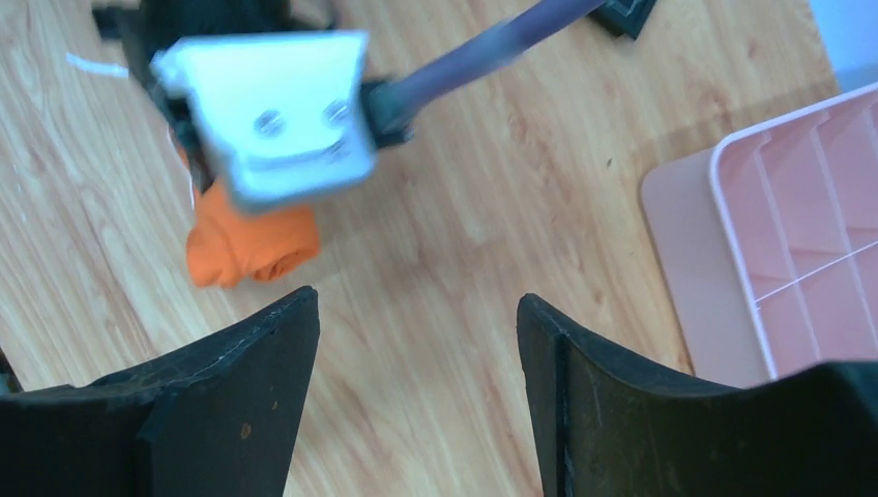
**Question:** Where the orange fabric at (242, 247) is the reference, is the pink tray at (760, 207) right or left of it in the photo?
**Answer:** right

**Question:** The pink tray at (760, 207) is staying where it is; to get the orange fabric at (242, 247) there, must it go farther from the camera or closer to it?
**Answer:** farther

